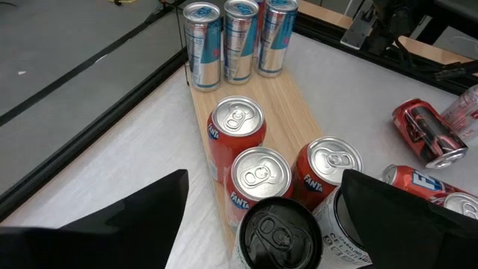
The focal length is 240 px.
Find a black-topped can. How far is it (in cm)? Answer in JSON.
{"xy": [280, 235], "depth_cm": 15.6}
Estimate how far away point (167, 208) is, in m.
0.084
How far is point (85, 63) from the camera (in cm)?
181.8
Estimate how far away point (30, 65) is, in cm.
175.3
